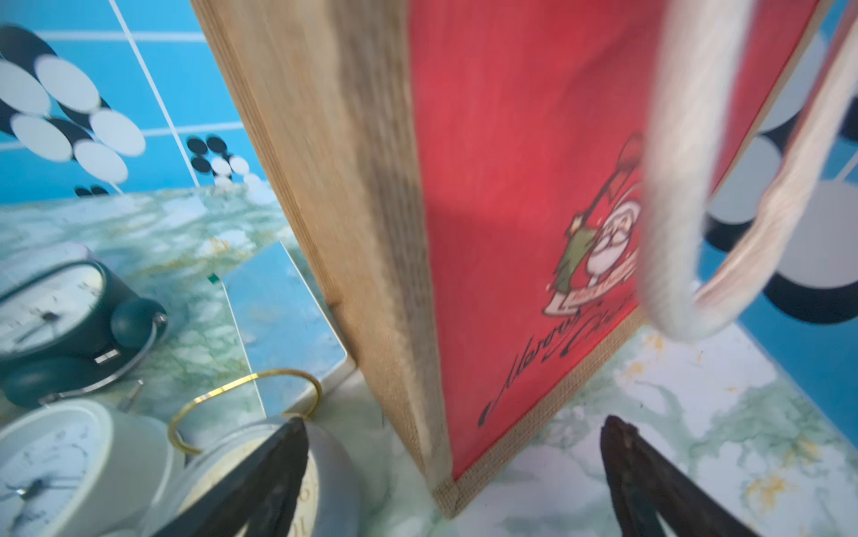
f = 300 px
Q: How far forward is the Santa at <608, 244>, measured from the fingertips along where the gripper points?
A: About 63 mm along the axis.
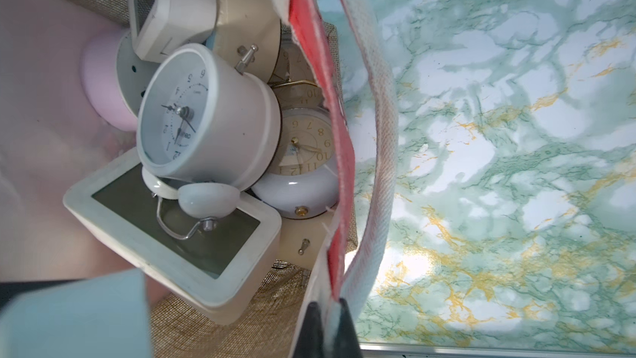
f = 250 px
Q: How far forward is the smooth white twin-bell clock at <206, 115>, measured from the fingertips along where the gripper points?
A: About 73 mm along the axis.
